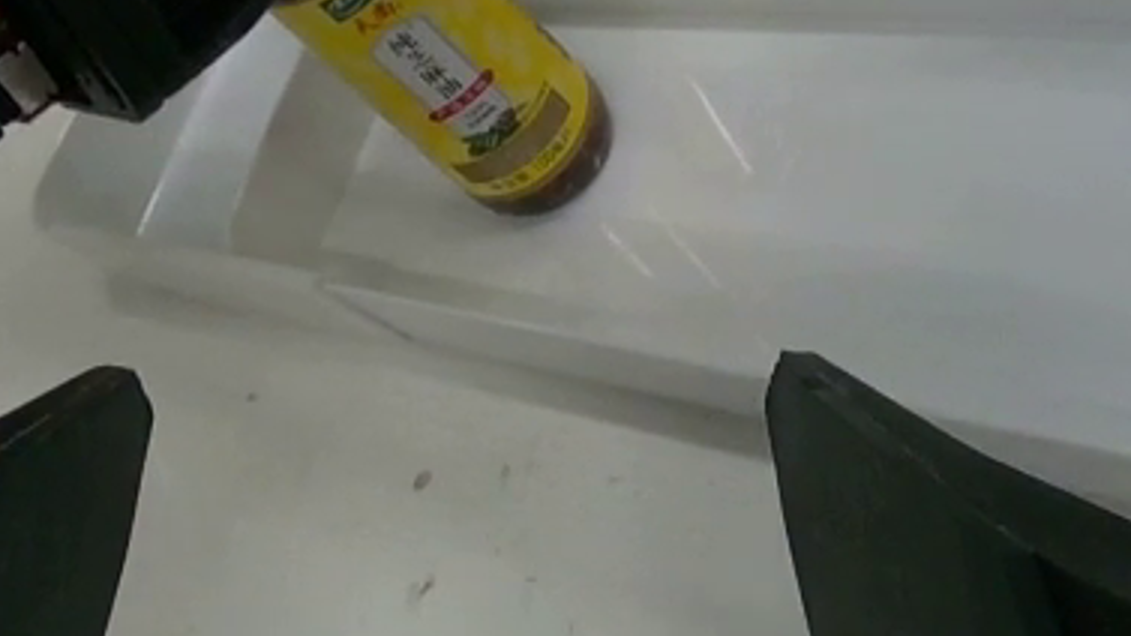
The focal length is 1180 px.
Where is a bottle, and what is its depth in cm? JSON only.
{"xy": [460, 70], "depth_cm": 25.6}
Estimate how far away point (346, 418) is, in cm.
32.4
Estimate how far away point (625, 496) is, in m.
0.270
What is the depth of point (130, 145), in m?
0.396
